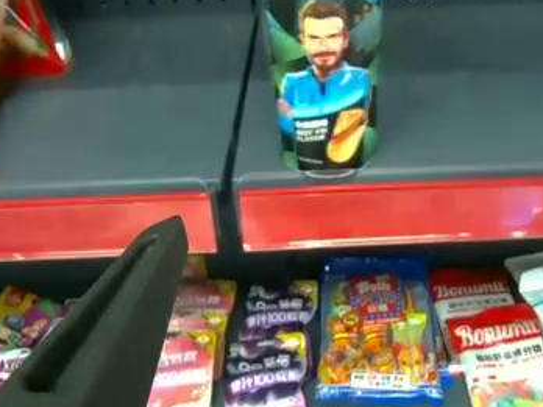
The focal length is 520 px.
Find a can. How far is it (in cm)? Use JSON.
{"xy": [323, 3], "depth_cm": 25.5}
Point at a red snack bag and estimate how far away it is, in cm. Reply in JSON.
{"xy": [35, 42], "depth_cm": 44.1}
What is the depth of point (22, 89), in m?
0.435
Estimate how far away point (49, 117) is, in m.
0.400
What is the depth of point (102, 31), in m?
0.516
